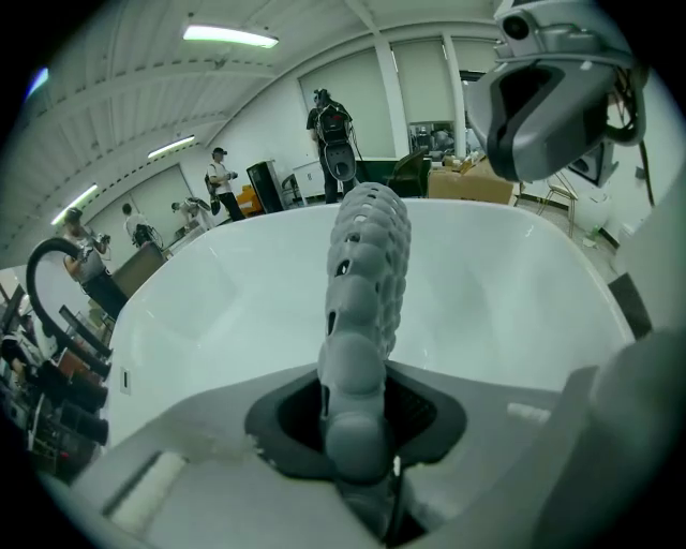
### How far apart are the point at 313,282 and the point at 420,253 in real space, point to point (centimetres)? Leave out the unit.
42.1

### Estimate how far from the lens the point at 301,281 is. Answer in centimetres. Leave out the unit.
68.3

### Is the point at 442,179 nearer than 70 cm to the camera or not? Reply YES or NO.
NO

